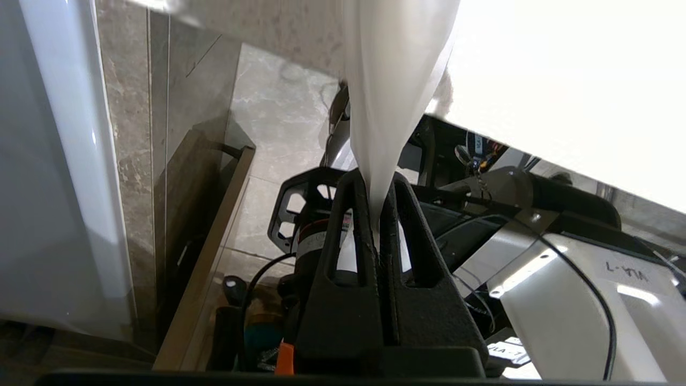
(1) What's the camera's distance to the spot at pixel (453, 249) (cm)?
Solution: 41.0cm or so.
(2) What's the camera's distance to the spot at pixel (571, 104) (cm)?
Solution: 19.5cm or so.
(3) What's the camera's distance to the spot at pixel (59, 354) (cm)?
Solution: 108.5cm or so.
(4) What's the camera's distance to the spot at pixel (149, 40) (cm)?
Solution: 44.5cm or so.
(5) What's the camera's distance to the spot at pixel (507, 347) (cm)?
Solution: 56.5cm or so.
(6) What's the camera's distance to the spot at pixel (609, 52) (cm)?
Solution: 17.3cm or so.
